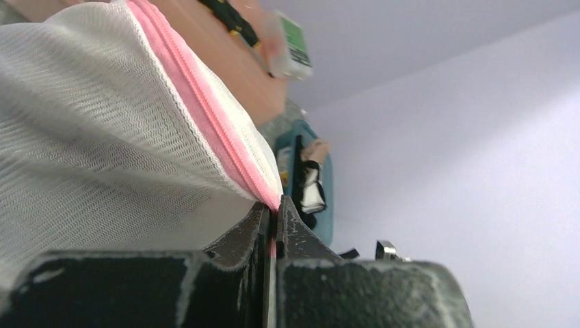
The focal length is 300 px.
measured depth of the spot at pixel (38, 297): 3.1cm.
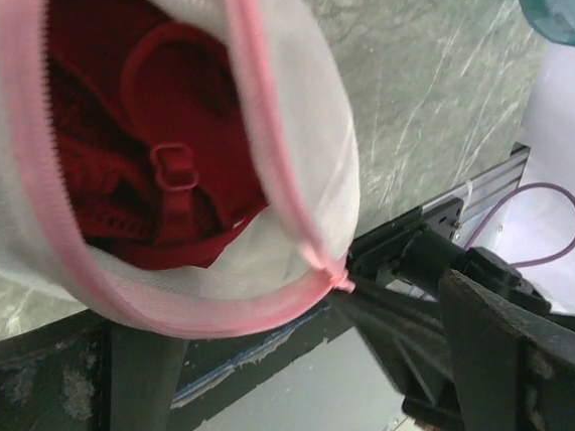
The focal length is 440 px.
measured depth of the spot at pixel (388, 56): 32.8cm.
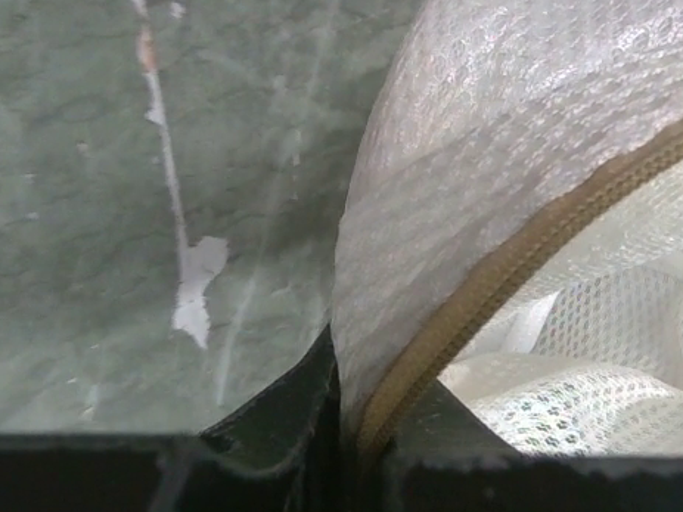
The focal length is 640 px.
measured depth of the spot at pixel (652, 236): 12.2cm.
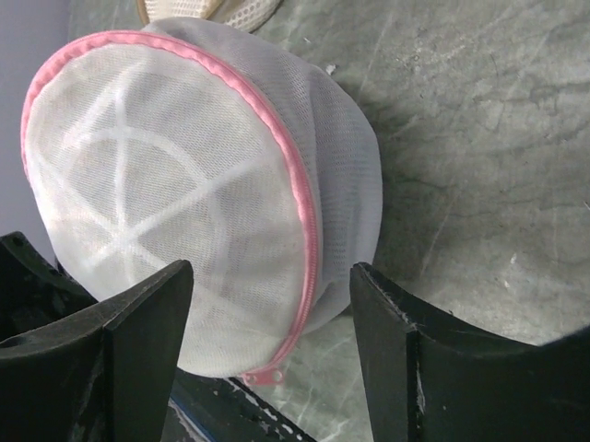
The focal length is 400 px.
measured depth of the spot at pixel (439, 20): 18.2cm.
